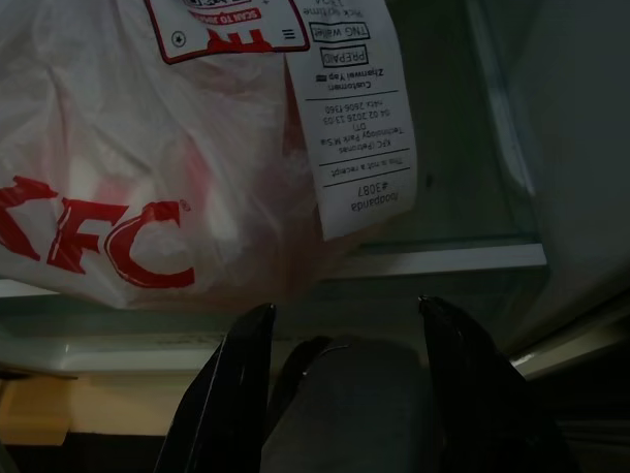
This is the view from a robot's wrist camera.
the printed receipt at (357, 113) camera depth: 17.3 centimeters
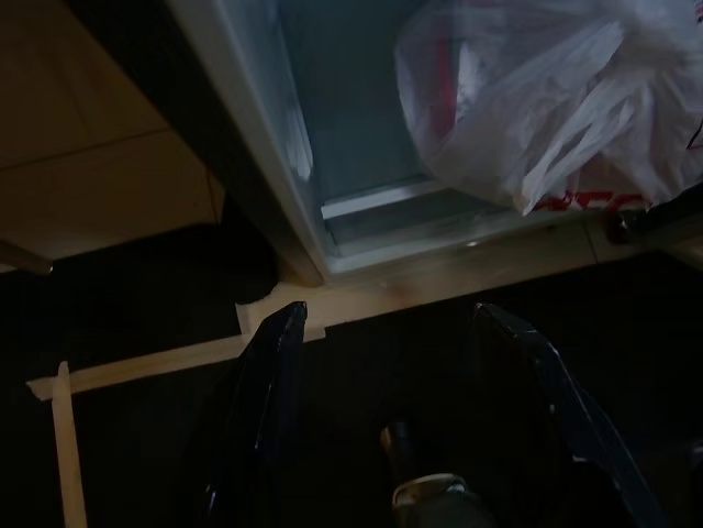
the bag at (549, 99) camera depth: 27.0 centimeters
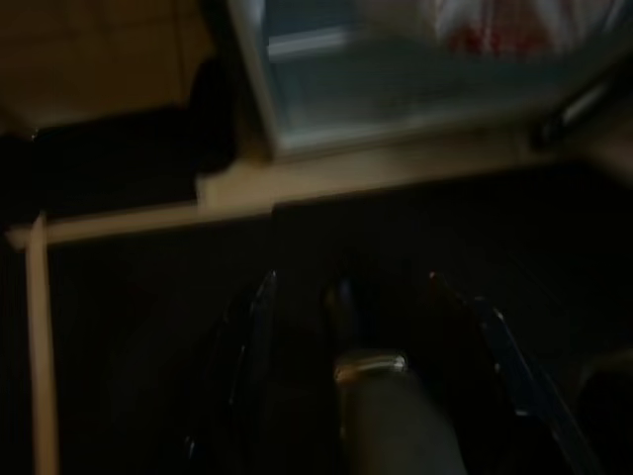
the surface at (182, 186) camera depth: 71.4 centimeters
